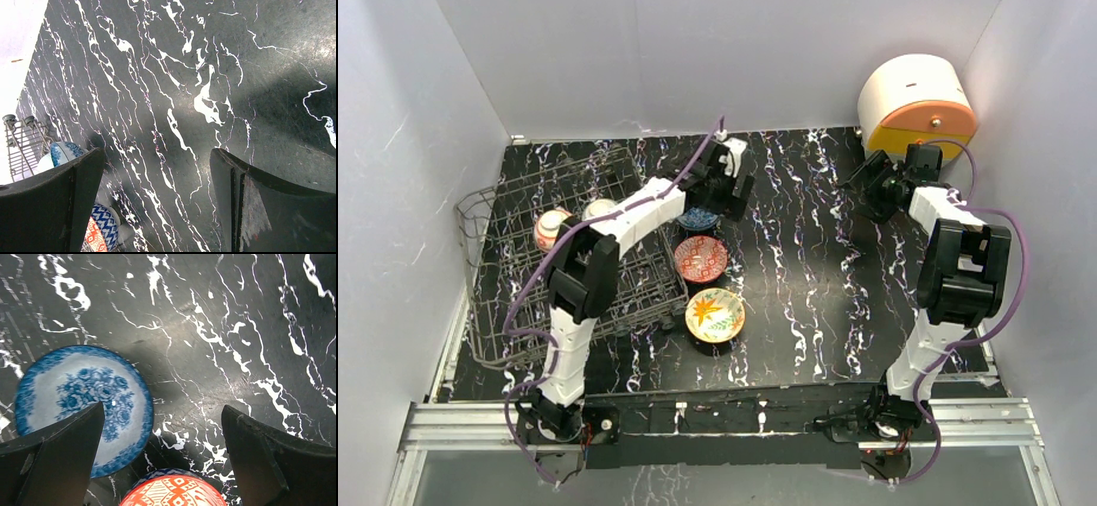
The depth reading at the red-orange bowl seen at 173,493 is 186mm.
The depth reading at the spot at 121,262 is 215mm.
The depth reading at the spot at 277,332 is 241mm.
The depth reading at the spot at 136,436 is 197mm.
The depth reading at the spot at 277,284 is 234mm.
